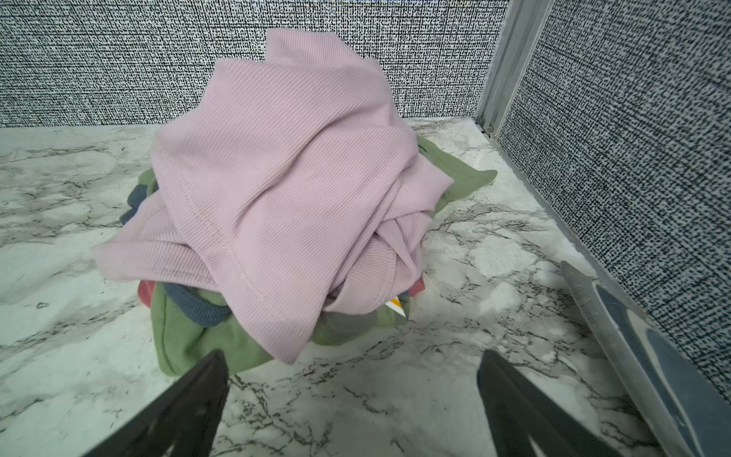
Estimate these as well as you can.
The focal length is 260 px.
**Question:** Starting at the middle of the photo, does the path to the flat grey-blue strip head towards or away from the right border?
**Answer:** towards

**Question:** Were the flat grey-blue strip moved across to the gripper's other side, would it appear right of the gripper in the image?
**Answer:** no

